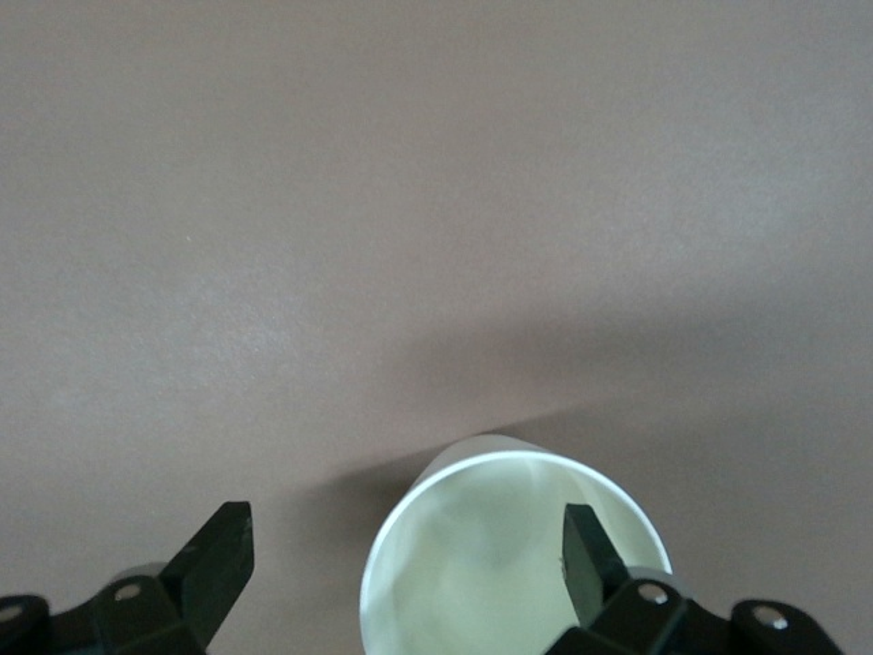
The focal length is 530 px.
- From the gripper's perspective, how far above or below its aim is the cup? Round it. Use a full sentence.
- In the wrist view, the vertical jog that puts the tool tip in line with the cup is 0.03 m down.
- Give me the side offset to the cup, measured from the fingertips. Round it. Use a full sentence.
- To line the gripper up with the cup, it needs to move 0.02 m right.
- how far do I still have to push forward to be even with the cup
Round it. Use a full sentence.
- The fingertips would come level with the cup after a forward move of 0.03 m.
